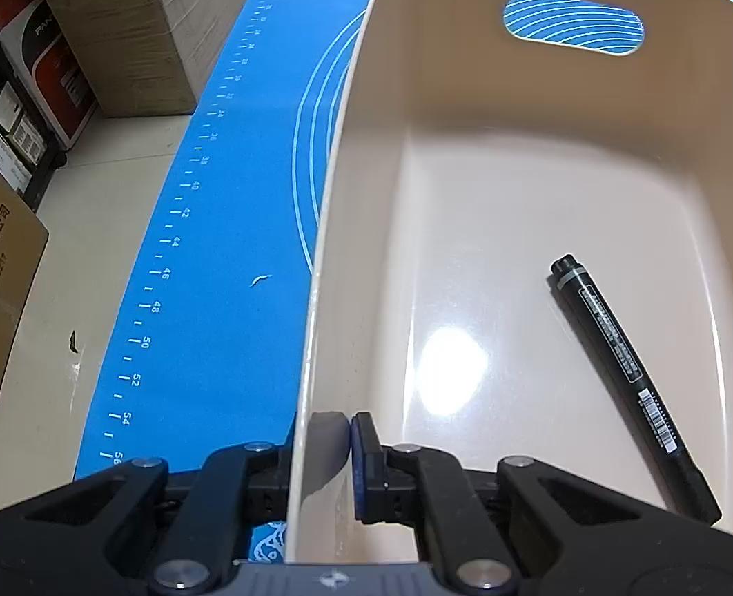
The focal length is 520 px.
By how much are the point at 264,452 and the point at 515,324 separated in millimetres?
163

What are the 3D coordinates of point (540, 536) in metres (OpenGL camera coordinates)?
(0.027, -0.036, -0.070)

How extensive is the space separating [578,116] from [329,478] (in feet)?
0.857

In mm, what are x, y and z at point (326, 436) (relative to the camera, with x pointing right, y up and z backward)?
(-9, -30, -110)

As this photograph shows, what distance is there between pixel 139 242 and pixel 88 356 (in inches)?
8.59

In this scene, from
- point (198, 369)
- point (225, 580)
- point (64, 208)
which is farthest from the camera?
point (64, 208)

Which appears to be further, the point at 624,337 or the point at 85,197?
the point at 85,197

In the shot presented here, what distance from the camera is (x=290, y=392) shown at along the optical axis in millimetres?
228

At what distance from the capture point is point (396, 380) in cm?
21.8

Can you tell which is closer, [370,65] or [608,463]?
[370,65]

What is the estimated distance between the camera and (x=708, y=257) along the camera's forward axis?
24.0 cm

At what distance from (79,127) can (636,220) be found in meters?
1.098

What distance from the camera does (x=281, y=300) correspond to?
9.80 inches

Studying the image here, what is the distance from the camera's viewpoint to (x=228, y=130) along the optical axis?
305 millimetres

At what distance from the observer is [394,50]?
21.3 cm

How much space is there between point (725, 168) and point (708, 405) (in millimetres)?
129

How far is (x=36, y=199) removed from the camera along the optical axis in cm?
86.8

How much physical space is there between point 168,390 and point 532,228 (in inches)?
7.88

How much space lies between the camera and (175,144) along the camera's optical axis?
36.35 inches

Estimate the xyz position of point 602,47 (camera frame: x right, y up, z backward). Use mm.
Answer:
(188, 196, -340)

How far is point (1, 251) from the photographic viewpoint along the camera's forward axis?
0.700 m

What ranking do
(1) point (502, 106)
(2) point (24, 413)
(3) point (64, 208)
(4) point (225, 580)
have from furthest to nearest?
(3) point (64, 208) > (2) point (24, 413) > (1) point (502, 106) > (4) point (225, 580)

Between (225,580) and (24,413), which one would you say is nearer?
(225,580)
